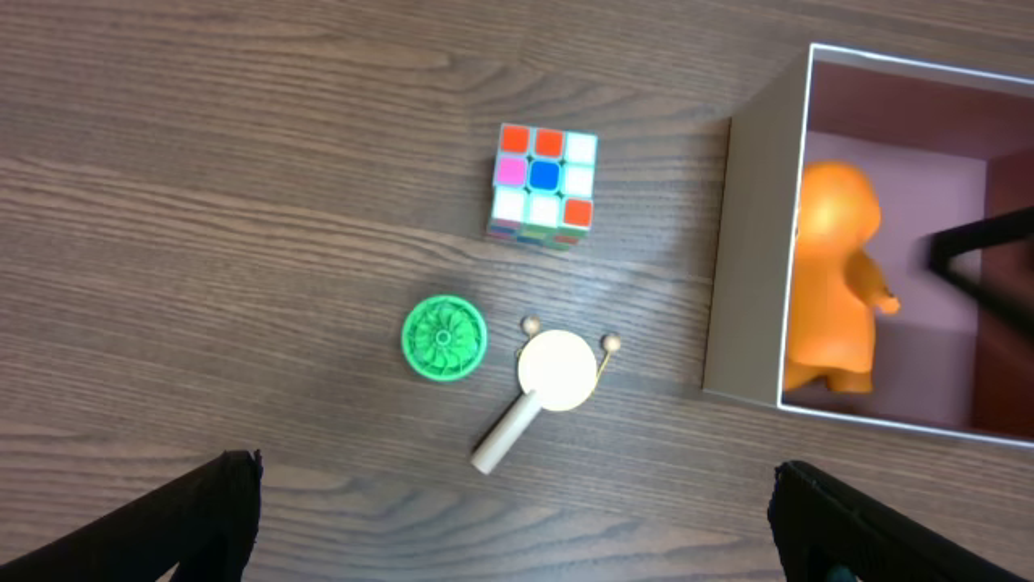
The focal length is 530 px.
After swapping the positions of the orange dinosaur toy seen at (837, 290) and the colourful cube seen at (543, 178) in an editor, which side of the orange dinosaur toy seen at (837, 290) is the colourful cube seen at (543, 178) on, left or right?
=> right
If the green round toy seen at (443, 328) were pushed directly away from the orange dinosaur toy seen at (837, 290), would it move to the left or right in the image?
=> left
